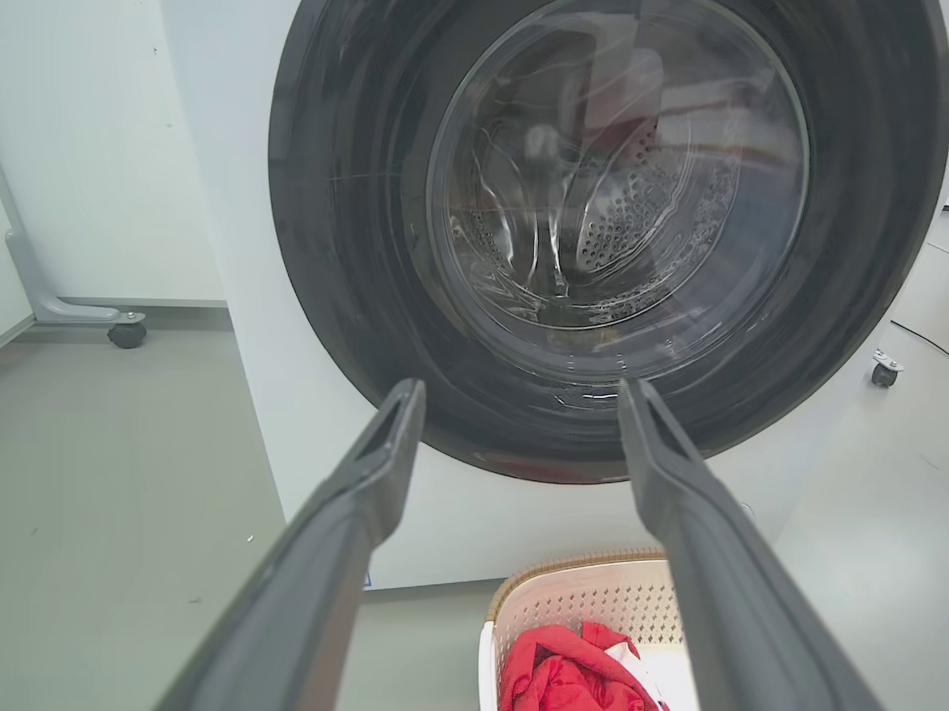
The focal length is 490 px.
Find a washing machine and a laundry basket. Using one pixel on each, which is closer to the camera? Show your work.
Washing machine: at (559, 195), depth ~ 41.3 cm
Laundry basket: at (608, 588), depth ~ 51.9 cm
Compare the depths: 41.3 < 51.9
Closer to the camera: washing machine
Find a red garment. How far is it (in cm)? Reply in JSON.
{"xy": [563, 680], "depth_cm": 42.3}
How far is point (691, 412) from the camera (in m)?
0.459
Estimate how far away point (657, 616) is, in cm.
55.2
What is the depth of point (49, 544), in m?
0.616
